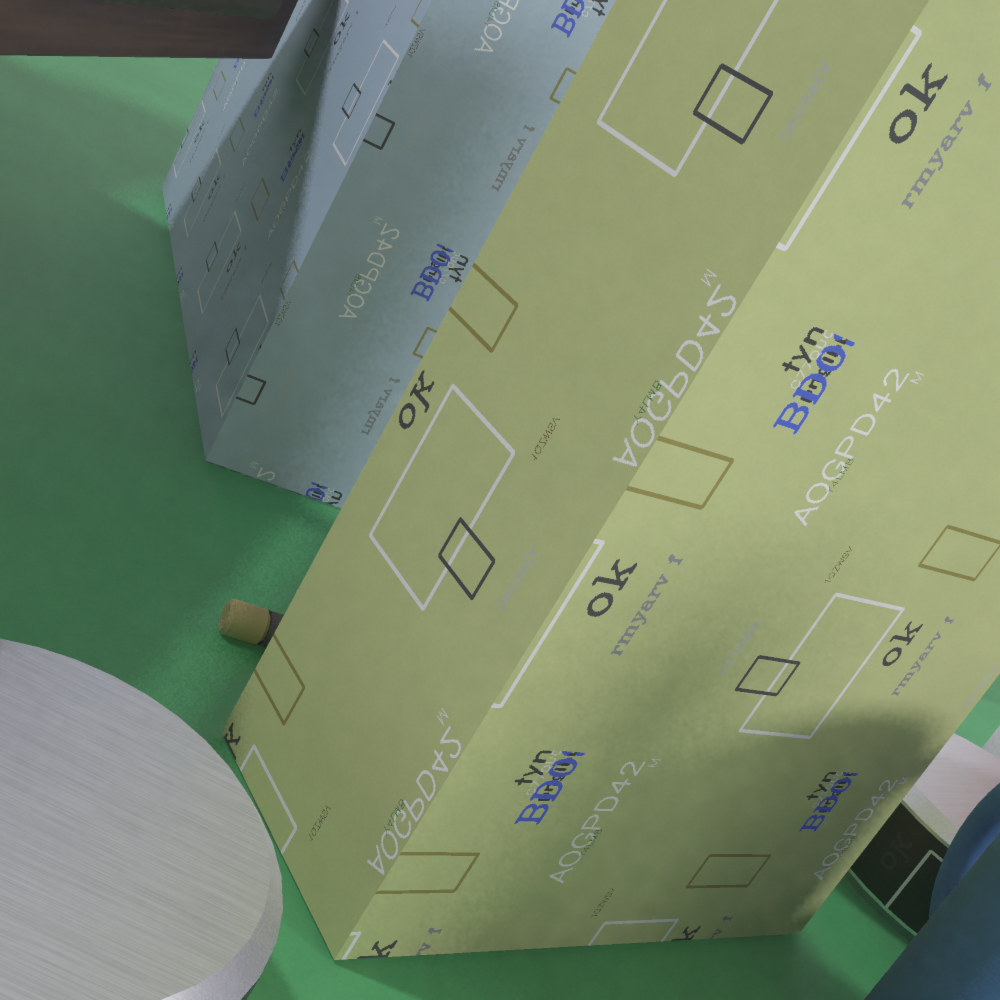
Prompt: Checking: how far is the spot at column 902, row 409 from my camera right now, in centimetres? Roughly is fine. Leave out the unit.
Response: 24

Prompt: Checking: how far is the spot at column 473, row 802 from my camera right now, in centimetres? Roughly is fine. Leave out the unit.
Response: 25

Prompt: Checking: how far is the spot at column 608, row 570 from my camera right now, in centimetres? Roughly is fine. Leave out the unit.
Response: 23

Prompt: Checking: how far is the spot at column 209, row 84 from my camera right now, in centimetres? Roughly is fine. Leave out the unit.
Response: 63

